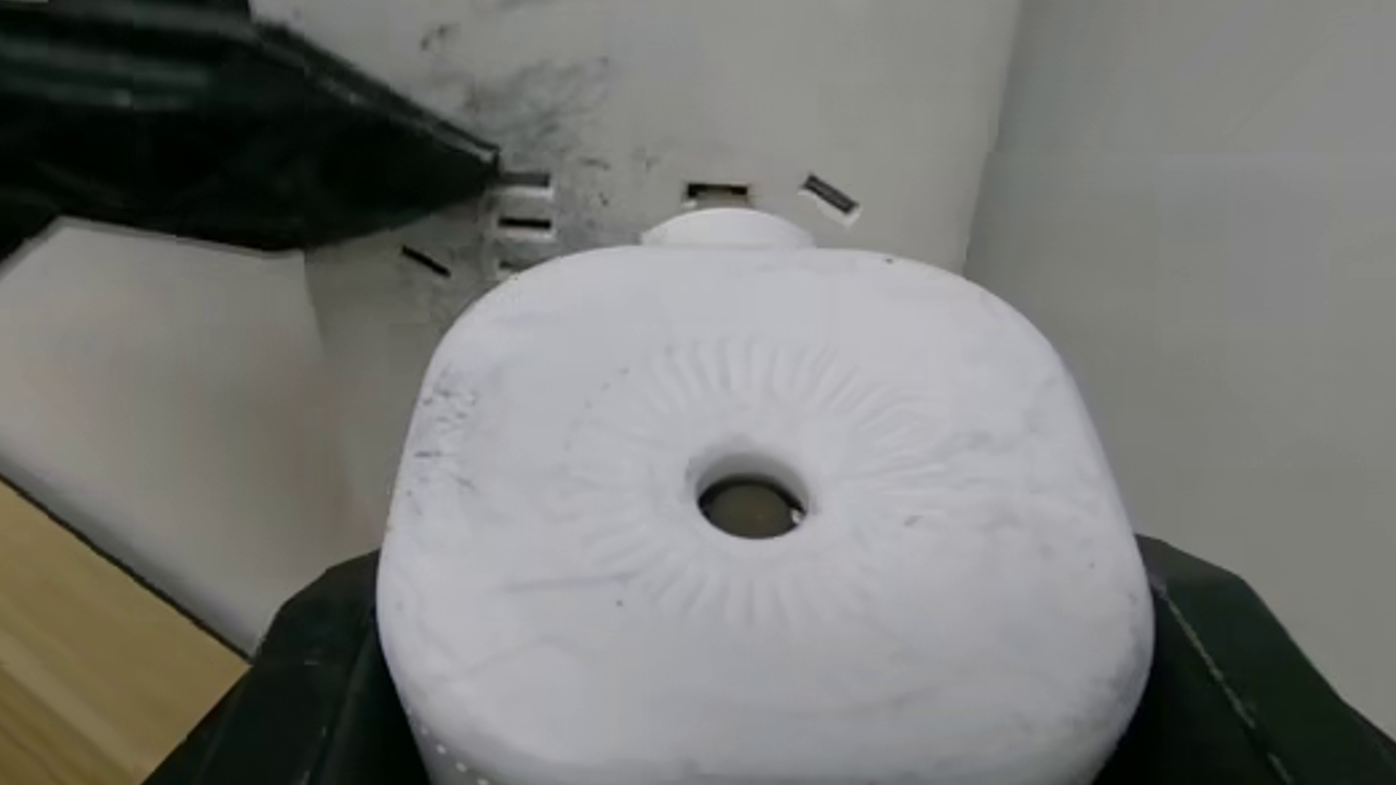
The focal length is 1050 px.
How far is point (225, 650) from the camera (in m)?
0.382
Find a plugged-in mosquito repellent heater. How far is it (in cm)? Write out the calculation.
Location: (767, 599)
Endpoints: (413, 726), (1115, 492)
Span in the image = √((1115 − 413)² + (726 − 492)²) = 740 px
True span ≈ 5.3 cm
Distance from the camera = focal length × true span / span in the image = 1050 × 5.3 / 740 = 7.5 cm
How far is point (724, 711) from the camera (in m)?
0.065
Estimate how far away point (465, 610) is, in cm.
7.0
